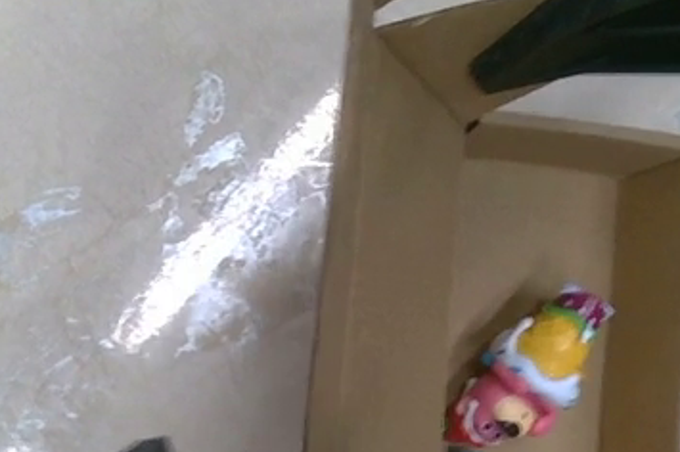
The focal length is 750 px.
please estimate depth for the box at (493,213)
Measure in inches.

13.0

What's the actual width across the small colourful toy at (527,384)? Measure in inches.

1.6

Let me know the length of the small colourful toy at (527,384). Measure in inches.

2.9

